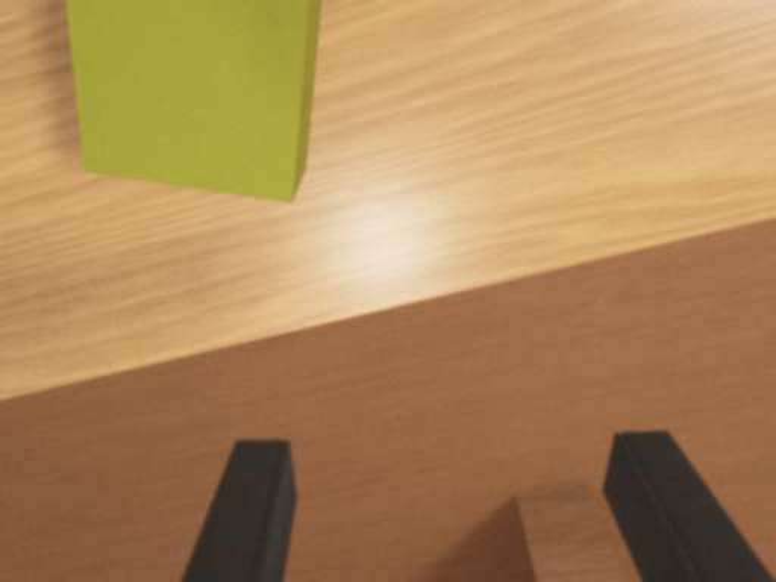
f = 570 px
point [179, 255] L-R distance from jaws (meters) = left: 0.097
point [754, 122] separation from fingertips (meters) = 0.186
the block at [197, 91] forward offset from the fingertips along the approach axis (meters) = 0.098
